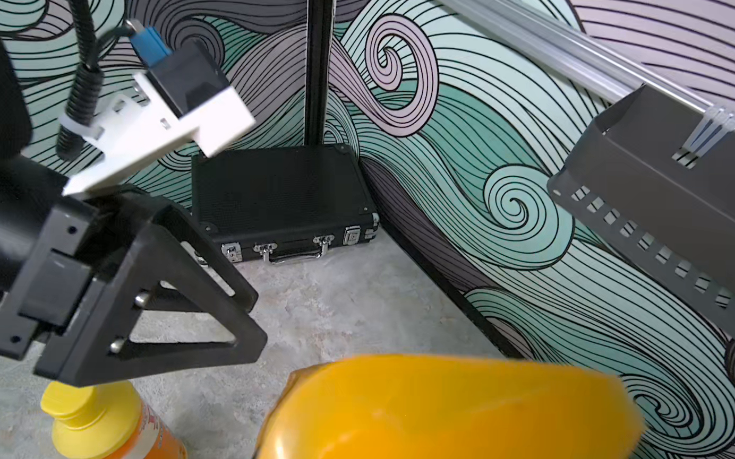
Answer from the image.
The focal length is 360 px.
Could you estimate how far the black hard case at (284, 201) is from the camera? Roughly is fine.
The black hard case at (284, 201) has a depth from the camera of 605 mm.
The point at (169, 88) is how far from the camera? Roughly is fine.
The image puts the point at (169, 88) at a depth of 166 mm.
Could you figure out which of the point at (116, 6) and the point at (162, 209) is farther away?
Comparing the point at (162, 209) and the point at (116, 6), the more distant object is the point at (116, 6).
What's the depth of the point at (655, 180) in this frame? Roughly is fine.
Seen from the camera, the point at (655, 180) lies at a depth of 233 mm.
Given the point at (244, 91) and the point at (459, 67), return the one farther from the camera.
Comparing the point at (459, 67) and the point at (244, 91), the more distant object is the point at (244, 91).
Guess how far the point at (664, 176) is from the lens. Roughly is fine.
The point at (664, 176) is at a depth of 229 mm.
What's the distance between the point at (116, 6) and the black hard case at (284, 201)? Roughly is fine.
The vector from the point at (116, 6) to the black hard case at (284, 201) has a length of 320 mm.
What is the true 3D distance from the point at (459, 67) to the point at (664, 176)? Roughly is fine.
In the real scene, the point at (459, 67) and the point at (664, 176) are separated by 321 mm, point to point.
